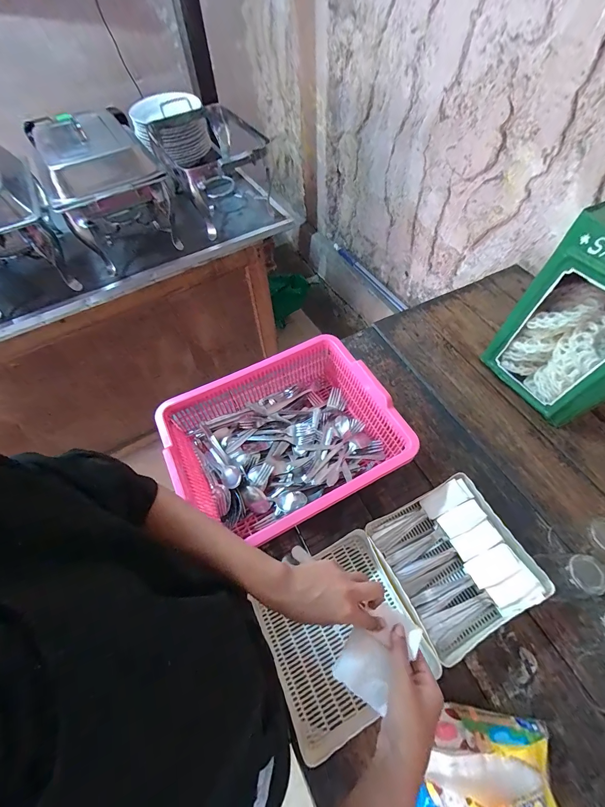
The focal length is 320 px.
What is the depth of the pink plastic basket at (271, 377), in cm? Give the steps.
Opposite edges: (176, 493), (380, 381)
Actual span ≈ 44.6 cm
Apparent span = √((380 − 176)² + (493 − 381)²) = 233 px
Depth = focal length × actual span ÷ apparent span = 320 × 44.6 ÷ 233 = 61.3 cm
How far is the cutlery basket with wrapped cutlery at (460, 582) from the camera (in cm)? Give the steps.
Opposite edges: (421, 496), (497, 629)
Actual span ≈ 25.7 cm
Apparent span = √((497 − 421)² + (629 − 496)²) = 153 px
Depth = focal length × actual span ÷ apparent span = 320 × 25.7 ÷ 153 = 53.8 cm
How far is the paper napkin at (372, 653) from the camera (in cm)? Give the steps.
Opposite edges: (401, 612), (356, 696)
Actual span ≈ 11.0 cm
Apparent span = √((401 − 356)² + (696 − 612)²) = 95 px
Depth = focal length × actual span ÷ apparent span = 320 × 11.0 ÷ 95 = 37.1 cm
